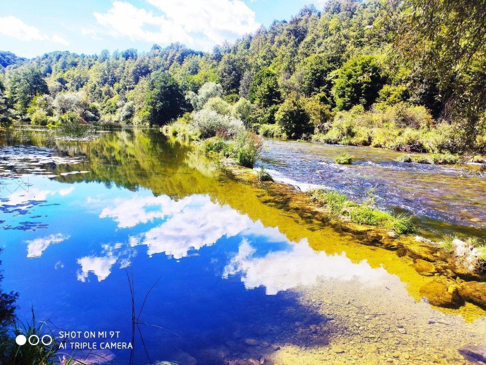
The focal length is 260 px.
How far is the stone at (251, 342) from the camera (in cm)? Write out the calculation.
Endpoints: (244, 341), (258, 343)
Actual size ~ 19.0 cm
Apparent size = sqrt((258 - 244)**2 + (343 - 341)**2) = 14 px
Depth = focal length * actual size / apparent size = 260 * 19.0 / 14 = 352.9 cm
